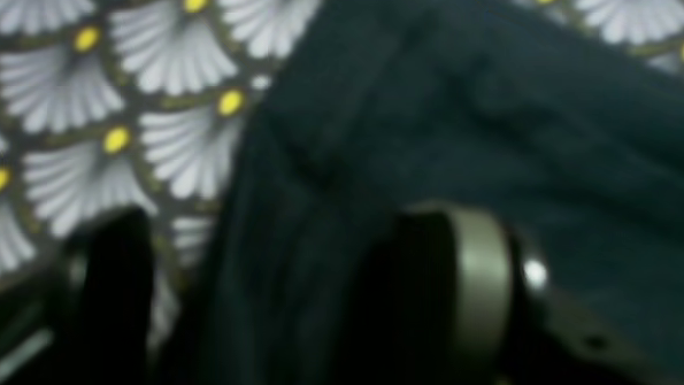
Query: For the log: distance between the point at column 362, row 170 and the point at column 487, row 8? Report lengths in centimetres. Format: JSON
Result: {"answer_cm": 5.1}
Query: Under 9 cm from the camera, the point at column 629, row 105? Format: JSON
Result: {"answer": false}
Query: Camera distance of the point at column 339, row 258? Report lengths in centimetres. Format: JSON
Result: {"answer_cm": 12.6}
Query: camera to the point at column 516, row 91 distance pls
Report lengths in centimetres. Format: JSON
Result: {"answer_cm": 14.2}
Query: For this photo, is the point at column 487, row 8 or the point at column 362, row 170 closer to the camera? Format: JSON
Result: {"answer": "point at column 362, row 170"}
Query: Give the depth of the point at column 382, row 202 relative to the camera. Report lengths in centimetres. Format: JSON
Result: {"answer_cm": 13.1}
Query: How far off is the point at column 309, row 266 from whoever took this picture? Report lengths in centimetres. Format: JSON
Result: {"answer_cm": 12.6}
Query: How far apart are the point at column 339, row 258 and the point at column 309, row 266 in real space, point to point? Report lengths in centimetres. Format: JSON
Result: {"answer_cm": 0.6}
